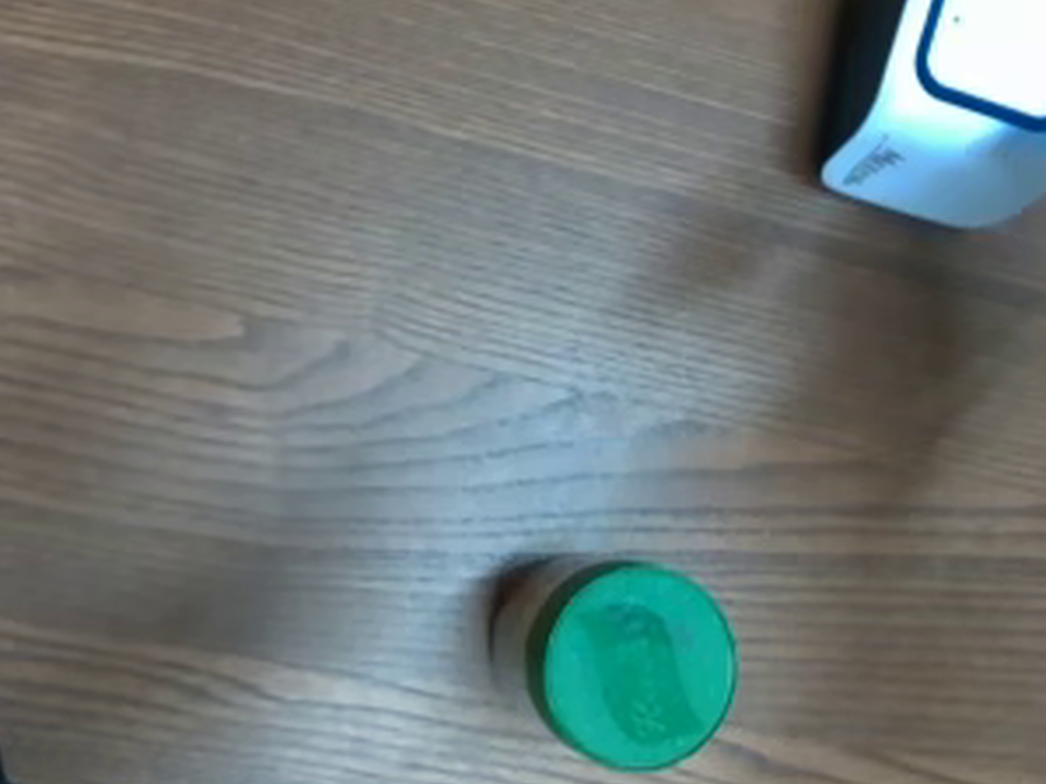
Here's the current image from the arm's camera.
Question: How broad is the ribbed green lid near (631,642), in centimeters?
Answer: 6.8 centimeters

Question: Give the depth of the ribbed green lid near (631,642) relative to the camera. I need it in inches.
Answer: 14.4 inches

